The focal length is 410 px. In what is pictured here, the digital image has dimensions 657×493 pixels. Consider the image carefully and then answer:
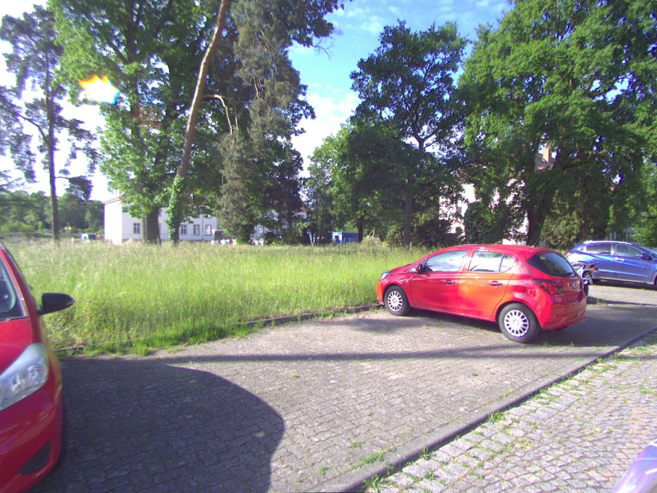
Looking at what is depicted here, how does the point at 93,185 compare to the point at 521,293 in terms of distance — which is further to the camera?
the point at 93,185

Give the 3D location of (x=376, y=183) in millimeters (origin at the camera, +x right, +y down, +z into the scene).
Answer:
(3718, -4646, 31152)

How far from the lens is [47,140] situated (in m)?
36.9

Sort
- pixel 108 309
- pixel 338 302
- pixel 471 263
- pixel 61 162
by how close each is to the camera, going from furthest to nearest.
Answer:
pixel 61 162 > pixel 338 302 > pixel 471 263 > pixel 108 309

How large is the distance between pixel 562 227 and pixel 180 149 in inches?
1754

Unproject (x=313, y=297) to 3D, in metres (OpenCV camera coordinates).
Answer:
(-0.31, 1.02, 8.54)

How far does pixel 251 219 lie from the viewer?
2139 inches

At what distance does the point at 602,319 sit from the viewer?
8049mm

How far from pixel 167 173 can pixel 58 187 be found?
1576 centimetres

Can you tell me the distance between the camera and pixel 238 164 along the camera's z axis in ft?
71.7

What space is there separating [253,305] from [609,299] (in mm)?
9499

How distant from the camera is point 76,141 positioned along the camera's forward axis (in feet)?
130

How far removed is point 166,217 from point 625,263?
23.2 metres

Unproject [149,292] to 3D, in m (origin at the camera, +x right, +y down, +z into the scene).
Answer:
(-2.99, 0.74, 6.86)

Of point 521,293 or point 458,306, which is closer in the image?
point 521,293

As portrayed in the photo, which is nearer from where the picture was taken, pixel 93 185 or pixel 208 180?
pixel 208 180

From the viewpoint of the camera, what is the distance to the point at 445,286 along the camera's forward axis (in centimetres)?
736

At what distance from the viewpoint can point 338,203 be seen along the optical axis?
61802 mm

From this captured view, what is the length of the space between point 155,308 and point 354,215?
153 ft

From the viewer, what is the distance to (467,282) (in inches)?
276

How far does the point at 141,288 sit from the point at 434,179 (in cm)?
2796

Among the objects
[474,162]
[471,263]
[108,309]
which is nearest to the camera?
[108,309]

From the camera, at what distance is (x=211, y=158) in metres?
26.4
